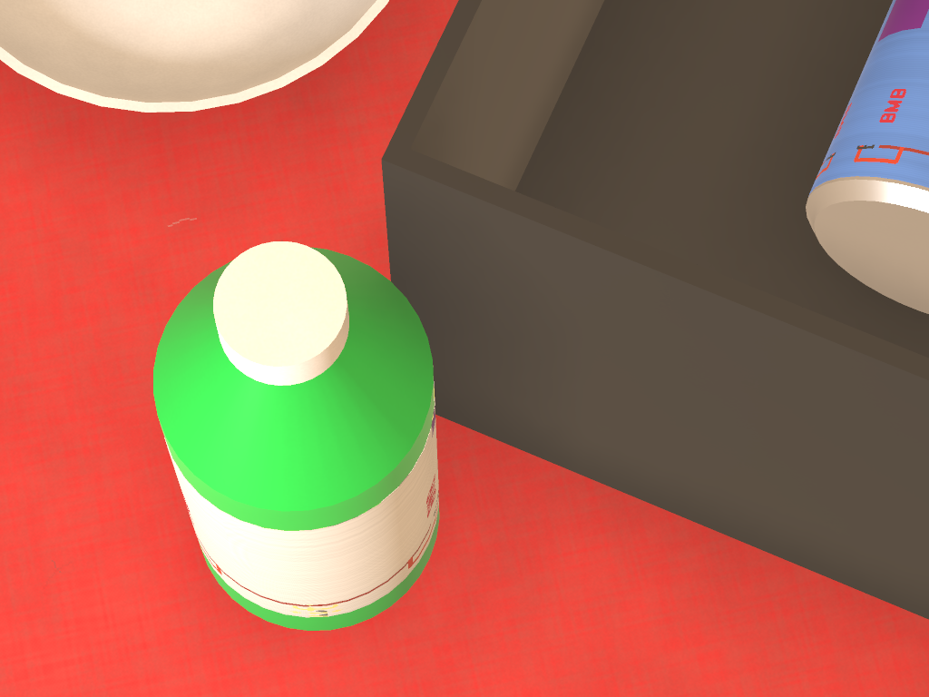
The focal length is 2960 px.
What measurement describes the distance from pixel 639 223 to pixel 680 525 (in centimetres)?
8.9

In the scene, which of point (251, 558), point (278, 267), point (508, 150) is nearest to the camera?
point (278, 267)

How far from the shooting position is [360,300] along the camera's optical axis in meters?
0.693

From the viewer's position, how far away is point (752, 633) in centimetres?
80.5

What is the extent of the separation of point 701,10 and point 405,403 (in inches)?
8.54

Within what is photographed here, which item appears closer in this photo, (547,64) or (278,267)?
(278,267)

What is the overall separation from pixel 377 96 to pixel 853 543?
0.646ft

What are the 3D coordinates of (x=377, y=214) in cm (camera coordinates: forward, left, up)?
(84.6, 2.5, 3.8)

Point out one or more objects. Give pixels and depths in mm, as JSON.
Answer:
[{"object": "bottle", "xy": [303, 434], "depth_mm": 683}]

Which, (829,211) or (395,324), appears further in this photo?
(829,211)

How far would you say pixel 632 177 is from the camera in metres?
0.847

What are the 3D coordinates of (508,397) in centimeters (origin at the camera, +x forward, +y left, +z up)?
(78.5, -1.2, -1.3)

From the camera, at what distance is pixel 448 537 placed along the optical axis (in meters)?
0.814

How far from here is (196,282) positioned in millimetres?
840

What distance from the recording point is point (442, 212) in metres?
0.682

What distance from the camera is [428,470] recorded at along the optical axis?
744mm

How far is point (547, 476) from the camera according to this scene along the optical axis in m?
0.820

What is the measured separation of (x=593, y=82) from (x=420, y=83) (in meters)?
0.190
